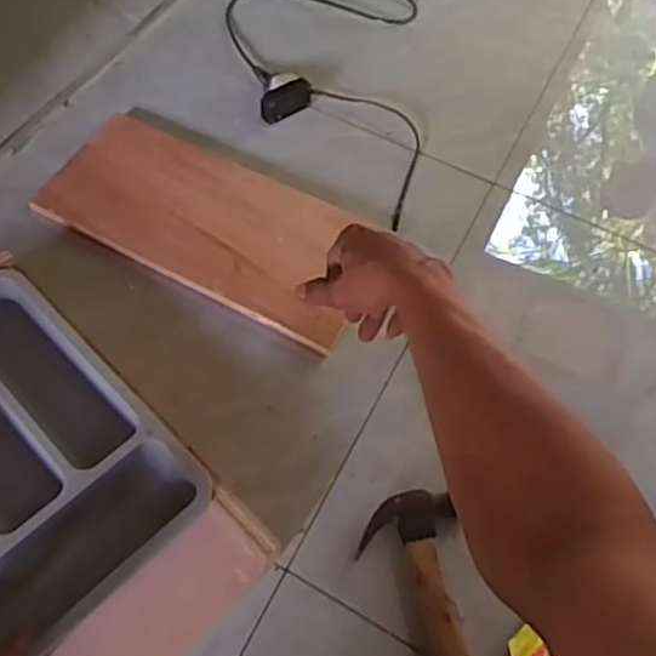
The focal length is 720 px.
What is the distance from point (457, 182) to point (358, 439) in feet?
1.35

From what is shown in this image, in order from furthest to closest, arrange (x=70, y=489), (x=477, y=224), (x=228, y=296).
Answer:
(x=477, y=224) → (x=228, y=296) → (x=70, y=489)

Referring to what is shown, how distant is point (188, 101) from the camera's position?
3.386ft

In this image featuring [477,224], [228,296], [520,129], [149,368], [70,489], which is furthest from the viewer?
[520,129]

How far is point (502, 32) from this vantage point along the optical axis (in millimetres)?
1224

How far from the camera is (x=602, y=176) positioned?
1057 millimetres

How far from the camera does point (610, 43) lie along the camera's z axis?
1.21 metres

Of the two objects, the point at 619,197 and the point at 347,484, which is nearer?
the point at 347,484

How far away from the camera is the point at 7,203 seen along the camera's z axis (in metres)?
0.88

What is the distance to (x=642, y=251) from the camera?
981 mm

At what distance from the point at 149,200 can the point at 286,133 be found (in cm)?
23.5

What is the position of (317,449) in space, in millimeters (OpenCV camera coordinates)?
(-14, 131, 795)

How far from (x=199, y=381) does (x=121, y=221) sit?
252 millimetres

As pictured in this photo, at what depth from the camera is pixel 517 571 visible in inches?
13.09

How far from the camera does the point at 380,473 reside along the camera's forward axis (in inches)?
31.36

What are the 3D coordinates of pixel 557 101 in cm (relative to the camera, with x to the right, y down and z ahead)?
(34.5, -34.7, 112.3)

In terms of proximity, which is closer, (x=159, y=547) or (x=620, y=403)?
(x=159, y=547)

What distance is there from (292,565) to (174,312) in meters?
0.31

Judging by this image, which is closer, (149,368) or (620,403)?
(149,368)

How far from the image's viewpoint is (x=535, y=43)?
3.973 ft

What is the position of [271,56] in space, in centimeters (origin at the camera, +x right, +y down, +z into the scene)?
(-9.0, -42.7, 110.7)

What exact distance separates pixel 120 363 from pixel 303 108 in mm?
494

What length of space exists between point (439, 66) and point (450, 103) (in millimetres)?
92
